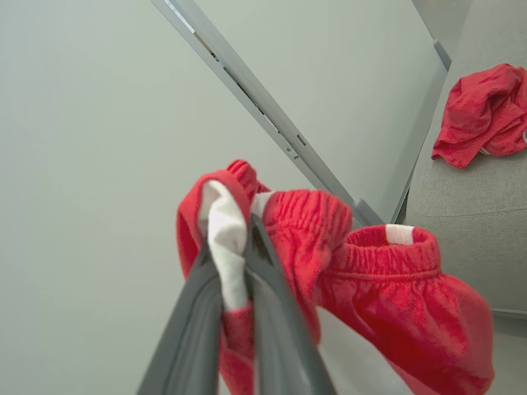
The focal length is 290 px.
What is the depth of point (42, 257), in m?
0.42
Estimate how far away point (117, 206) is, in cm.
48.5
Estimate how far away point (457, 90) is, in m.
0.45
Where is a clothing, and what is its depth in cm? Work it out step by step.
Location: (492, 103)
Edges: (481, 153), (504, 63)
Size in pixels = √((504 - 481)² + (153 - 63)²) = 93 px
True size ≈ 13.0 cm
Distance = focal length · true size / size in pixels = 290 · 13.0 / 93 = 40.5 cm
